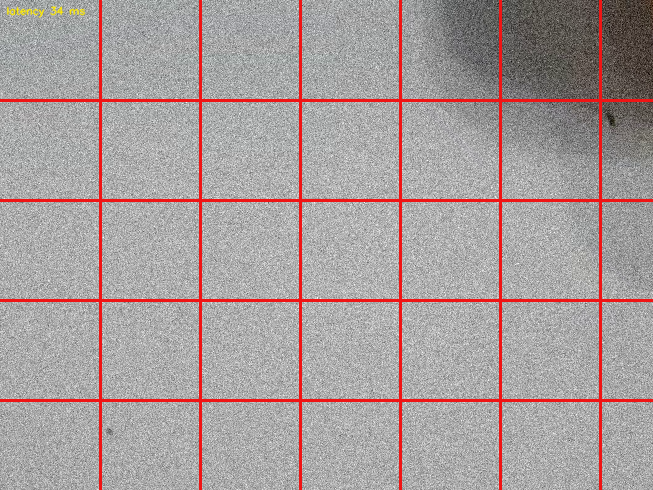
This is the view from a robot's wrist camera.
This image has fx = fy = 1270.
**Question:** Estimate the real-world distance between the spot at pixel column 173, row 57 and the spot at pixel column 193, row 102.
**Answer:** 22 millimeters

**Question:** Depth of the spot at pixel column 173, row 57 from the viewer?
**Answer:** 467 millimeters

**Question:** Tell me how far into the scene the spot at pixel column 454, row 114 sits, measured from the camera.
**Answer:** 466 millimeters

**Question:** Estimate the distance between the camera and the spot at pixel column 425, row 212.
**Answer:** 442 millimeters

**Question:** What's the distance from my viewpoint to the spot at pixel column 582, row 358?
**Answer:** 418 millimeters

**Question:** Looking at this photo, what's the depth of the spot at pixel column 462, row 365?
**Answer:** 413 millimeters

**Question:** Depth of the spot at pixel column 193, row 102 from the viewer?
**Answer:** 457 millimeters

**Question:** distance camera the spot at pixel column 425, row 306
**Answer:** 423 millimeters

